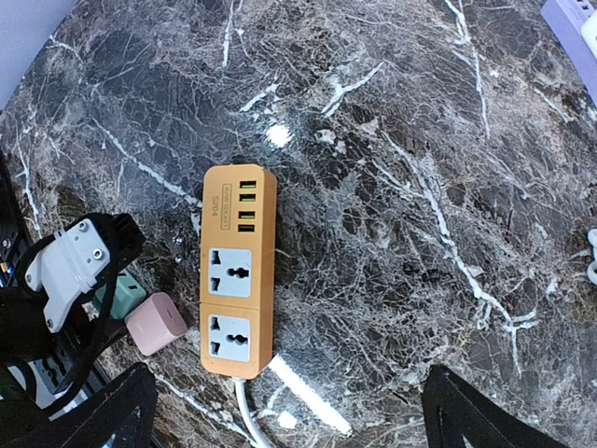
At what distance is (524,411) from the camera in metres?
0.190

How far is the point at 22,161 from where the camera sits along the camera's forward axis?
0.348 meters

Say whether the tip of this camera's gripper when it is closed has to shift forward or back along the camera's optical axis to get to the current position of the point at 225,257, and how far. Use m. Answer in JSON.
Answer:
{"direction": "forward", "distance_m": 0.133}

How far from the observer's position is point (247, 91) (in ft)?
0.871

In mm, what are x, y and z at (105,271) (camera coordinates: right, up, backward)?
(-118, -30, -181)

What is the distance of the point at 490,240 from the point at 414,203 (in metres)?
0.068

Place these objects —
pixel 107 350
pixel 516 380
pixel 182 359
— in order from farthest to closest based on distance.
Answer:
pixel 107 350 → pixel 182 359 → pixel 516 380

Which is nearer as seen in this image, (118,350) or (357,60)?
(357,60)

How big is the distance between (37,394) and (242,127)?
0.457 m

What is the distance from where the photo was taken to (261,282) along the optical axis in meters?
0.222

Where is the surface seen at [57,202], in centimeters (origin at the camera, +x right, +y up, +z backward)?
(-28.3, 2.8, -31.8)

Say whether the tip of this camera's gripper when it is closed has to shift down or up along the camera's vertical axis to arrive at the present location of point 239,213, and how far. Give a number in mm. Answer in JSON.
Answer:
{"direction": "up", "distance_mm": 60}

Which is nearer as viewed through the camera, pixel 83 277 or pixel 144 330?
pixel 83 277

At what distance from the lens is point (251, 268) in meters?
0.221

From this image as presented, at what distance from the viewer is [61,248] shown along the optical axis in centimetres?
17.6

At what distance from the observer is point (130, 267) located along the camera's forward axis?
28.3cm

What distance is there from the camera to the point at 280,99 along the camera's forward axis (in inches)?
10.15

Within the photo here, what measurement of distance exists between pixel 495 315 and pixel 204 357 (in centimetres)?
22.9

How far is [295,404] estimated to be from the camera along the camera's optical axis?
238 millimetres

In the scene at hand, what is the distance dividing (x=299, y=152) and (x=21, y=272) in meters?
0.236

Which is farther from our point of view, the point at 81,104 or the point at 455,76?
the point at 81,104

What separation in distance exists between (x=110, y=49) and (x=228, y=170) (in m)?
0.268

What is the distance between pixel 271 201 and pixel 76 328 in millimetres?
173

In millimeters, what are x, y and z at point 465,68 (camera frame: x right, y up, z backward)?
(150, 133, -222)

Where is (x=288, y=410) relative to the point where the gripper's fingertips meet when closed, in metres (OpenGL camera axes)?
(-0.001, -0.104, -0.145)

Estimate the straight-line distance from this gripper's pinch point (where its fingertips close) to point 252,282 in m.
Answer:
0.130

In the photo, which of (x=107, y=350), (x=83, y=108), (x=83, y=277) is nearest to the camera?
(x=83, y=277)
